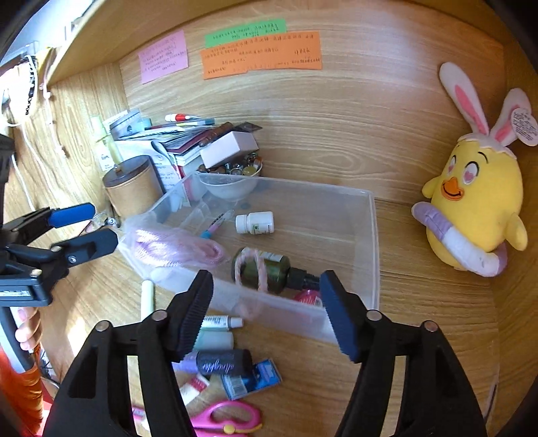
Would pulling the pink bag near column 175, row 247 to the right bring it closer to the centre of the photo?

Yes

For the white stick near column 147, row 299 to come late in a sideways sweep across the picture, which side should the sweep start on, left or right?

Right

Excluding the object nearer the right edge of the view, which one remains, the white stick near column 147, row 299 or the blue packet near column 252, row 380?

The white stick

